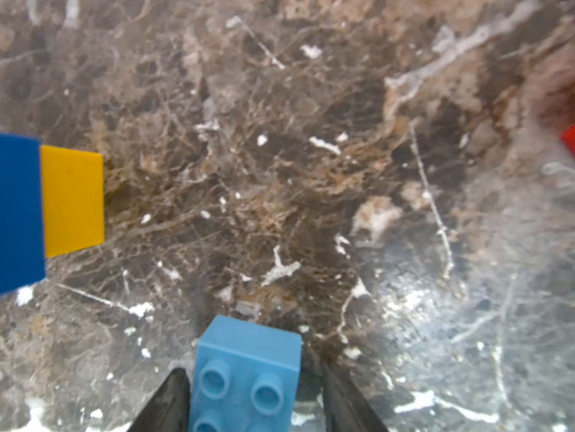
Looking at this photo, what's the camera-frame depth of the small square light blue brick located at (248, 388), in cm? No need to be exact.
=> 8
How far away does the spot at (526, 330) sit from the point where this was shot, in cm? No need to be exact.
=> 9
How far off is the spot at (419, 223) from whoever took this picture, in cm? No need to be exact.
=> 9
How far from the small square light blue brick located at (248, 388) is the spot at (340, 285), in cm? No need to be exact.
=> 4
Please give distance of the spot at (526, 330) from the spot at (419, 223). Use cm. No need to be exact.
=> 4
